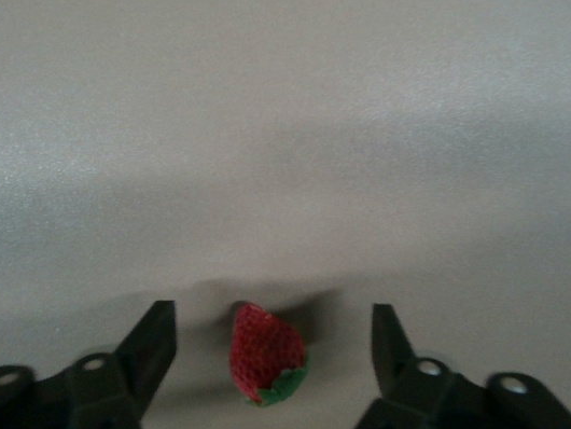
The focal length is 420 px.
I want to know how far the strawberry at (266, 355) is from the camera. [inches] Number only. 5.8
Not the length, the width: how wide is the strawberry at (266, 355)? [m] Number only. 0.029
